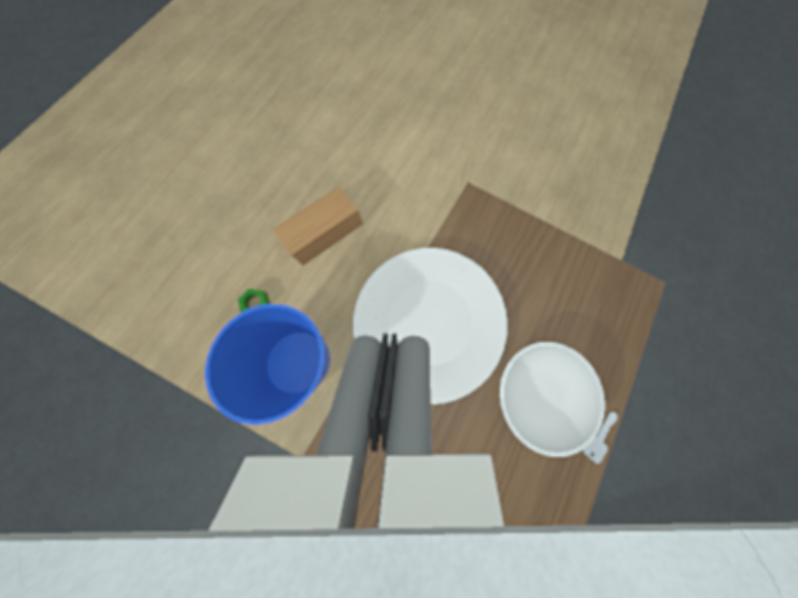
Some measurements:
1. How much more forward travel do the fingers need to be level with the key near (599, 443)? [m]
About 0.136 m, forward only.
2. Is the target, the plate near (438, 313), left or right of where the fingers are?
The answer is right.
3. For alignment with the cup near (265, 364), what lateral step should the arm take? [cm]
It's 14.9 cm to the left.
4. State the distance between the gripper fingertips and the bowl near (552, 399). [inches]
roughly 11.6 in
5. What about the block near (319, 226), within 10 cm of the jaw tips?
No.
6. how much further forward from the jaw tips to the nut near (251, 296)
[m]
0.225 m or so.
